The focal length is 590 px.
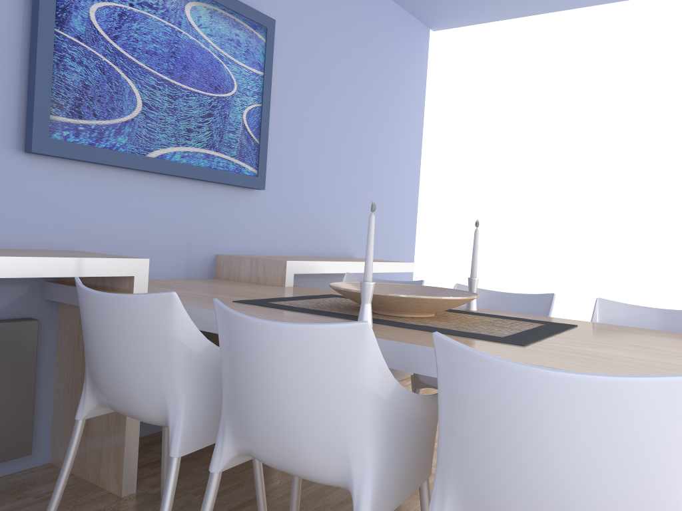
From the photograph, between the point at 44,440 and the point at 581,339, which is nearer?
the point at 581,339

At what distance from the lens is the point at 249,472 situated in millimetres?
2358

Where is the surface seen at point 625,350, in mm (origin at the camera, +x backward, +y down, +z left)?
(-1492, 240, -718)

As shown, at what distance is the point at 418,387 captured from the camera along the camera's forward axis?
234cm

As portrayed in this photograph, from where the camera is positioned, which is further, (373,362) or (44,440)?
(44,440)

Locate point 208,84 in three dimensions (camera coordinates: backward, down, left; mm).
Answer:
(-2781, -804, 622)

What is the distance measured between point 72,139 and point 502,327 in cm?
171

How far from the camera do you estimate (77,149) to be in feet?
7.41

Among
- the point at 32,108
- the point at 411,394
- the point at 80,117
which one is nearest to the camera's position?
the point at 411,394

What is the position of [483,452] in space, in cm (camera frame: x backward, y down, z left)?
(-101, 34, -24)

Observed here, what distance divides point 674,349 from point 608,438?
0.83 m

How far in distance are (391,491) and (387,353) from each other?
1.01ft

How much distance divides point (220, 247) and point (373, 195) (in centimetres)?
152

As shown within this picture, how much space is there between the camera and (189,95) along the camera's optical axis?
2.69 m

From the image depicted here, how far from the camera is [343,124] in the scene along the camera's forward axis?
3.83 metres

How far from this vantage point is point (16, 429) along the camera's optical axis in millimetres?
2130

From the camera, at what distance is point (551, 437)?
922 millimetres

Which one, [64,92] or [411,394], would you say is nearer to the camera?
[411,394]

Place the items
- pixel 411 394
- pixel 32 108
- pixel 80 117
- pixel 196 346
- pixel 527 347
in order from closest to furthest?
pixel 411 394
pixel 527 347
pixel 196 346
pixel 32 108
pixel 80 117

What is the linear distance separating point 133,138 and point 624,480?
7.21 ft

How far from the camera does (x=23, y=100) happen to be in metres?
2.15

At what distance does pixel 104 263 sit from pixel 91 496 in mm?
829

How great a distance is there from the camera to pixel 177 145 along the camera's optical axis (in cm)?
265
